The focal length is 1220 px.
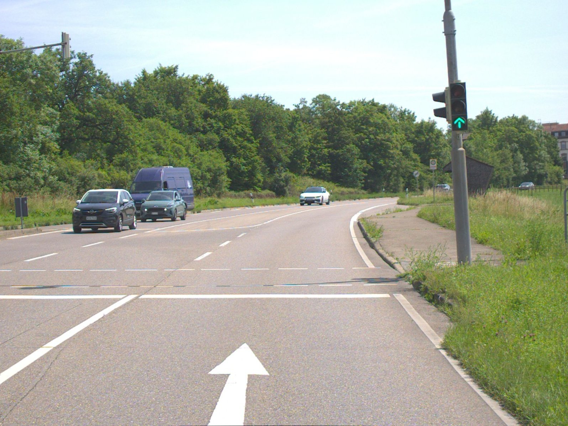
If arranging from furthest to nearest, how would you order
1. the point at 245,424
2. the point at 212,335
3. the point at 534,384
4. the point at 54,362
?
the point at 212,335, the point at 54,362, the point at 534,384, the point at 245,424

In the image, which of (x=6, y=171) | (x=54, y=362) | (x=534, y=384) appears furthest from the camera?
(x=6, y=171)

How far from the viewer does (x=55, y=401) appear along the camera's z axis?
8720mm

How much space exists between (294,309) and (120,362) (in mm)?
4897

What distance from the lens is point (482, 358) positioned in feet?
33.4

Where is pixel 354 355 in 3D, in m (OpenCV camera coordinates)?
(0.64, 1.30, 11.17)

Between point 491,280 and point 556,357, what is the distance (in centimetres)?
555

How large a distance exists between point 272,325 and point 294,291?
4.40 metres

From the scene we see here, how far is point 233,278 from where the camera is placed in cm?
2030

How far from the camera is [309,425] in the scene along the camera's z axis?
7.84 m

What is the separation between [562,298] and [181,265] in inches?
470

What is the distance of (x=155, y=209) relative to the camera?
57975 mm

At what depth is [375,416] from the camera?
8.26 m

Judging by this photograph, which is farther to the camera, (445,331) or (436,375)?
(445,331)

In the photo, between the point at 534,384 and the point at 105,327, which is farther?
the point at 105,327

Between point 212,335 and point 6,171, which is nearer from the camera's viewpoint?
point 212,335

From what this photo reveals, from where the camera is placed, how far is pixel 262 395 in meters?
8.94

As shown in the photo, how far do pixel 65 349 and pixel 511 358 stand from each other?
424 centimetres

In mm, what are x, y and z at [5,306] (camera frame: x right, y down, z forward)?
(-3604, 1199, 15683)

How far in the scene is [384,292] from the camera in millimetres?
17618

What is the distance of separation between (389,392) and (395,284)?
378 inches

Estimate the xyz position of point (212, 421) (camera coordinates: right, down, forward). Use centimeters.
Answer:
(-47, 136, 799)

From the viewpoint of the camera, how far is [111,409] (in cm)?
835
